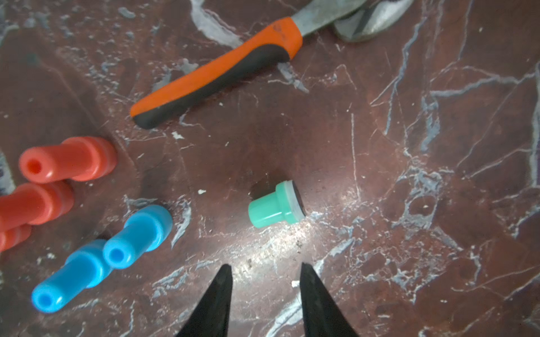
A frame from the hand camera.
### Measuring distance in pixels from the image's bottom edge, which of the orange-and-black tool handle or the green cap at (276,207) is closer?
the green cap

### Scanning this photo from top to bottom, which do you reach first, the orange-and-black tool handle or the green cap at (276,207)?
the orange-and-black tool handle

